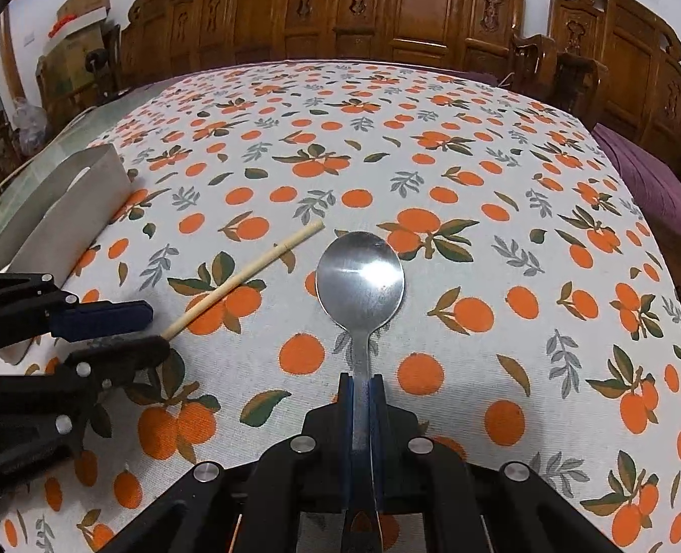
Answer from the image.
### i need the depth for the metal spoon located at (360, 281)
No need to be exact.
149 mm

### i need the depth for the spot at pixel (292, 140)
No need to be exact.
273 mm

### i need the depth for the spot at pixel (315, 186)
No need to be exact.
219 mm

### i need the depth for the spot at pixel (141, 281)
No need to be exact.
173 mm

### i need the depth for the spot at pixel (235, 450)
No need to be exact.
111 mm

